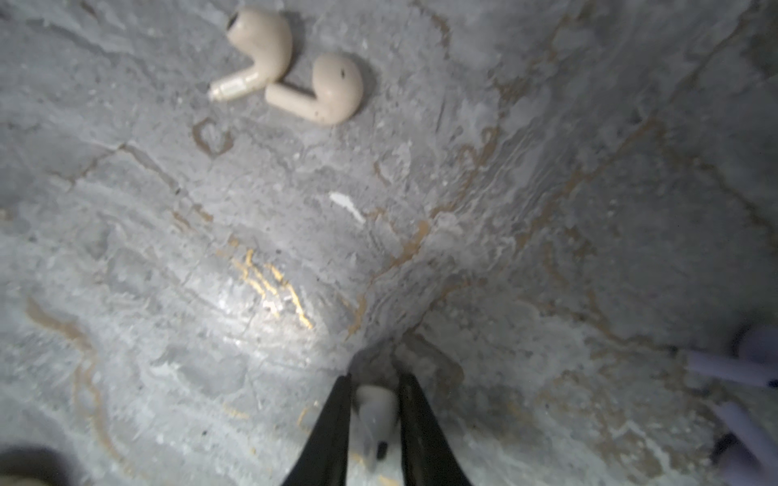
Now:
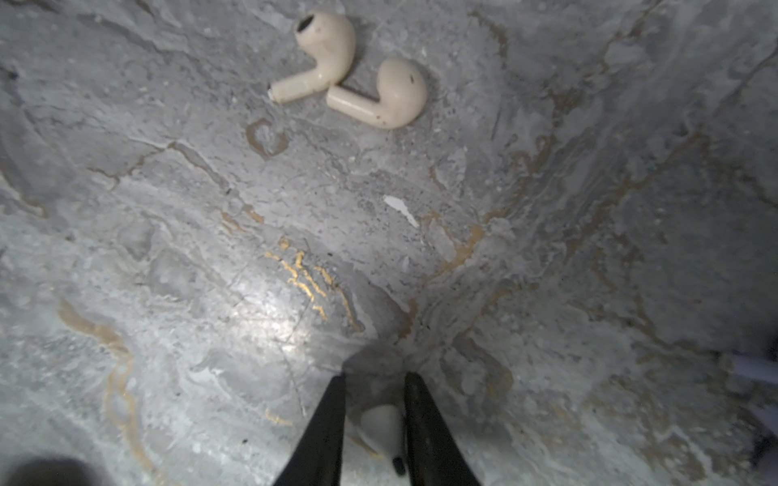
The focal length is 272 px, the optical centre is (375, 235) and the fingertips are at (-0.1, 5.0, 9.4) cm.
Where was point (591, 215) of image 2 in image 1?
[540, 208]
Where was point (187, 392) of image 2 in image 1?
[148, 386]
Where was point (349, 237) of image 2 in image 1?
[297, 234]
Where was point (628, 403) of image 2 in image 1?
[582, 399]
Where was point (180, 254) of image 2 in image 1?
[135, 253]
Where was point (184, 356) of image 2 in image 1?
[143, 351]
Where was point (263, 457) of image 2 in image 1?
[222, 448]
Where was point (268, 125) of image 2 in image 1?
[213, 124]
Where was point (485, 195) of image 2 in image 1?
[431, 190]
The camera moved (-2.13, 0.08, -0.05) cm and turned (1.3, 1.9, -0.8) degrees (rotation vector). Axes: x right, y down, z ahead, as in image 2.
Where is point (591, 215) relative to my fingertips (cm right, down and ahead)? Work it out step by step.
Same point in image 1: (540, 208)
Lens distortion: small
With the camera's turn undone = (540, 208) rotated by (-1.3, -1.9, 0.8) degrees = (528, 217)
Disparity in x = 528 - 591 = -63 px
Pixels from centre = 528 - 375 = 153 px
Depth = (focal length * move right - pixels from centre * move ahead) / disparity = (272 * (-2.13) - 153 * (-0.05)) / (-63) = (-579.36 - (-7.65)) / (-63) = -571.71 / (-63) = 9.1 cm
Right of the camera = (x - centre x) * depth / focal length = (591 - 375) * 9.1 / 272 = 7.2 cm
Down from the camera = (y - centre y) * depth / focal length = (215 - 235) * 9.1 / 272 = -0.7 cm
Offset = (right, down, depth) - fingertips = (7.2, -0.7, 9.1) - (-0.1, 5.0, 9.4) = (7.3, -5.7, -0.3) cm
Between the fingers? no
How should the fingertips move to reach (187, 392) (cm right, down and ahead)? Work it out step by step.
Same point in image 1: (148, 386)
Lens distortion: small
With the camera's turn undone = (148, 386) rotated by (-1.3, -1.9, 0.8) degrees = (127, 395)
Disparity in x = 127 - 187 = -60 px
Pixels from centre = 127 - 375 = -248 px
Depth = (focal length * move right - pixels from centre * move ahead) / disparity = (272 * (-2.13) - (-248) * (-0.05)) / (-60) = (-579.36 - 12.4) / (-60) = -591.76 / (-60) = 9.9 cm
Right of the camera ~ -6.8 cm
Down from the camera ~ 5.3 cm
Offset = (right, down, depth) - fingertips = (-6.8, 5.3, 9.9) - (-0.1, 5.0, 9.4) = (-6.7, 0.3, 0.5) cm
Between the fingers? no
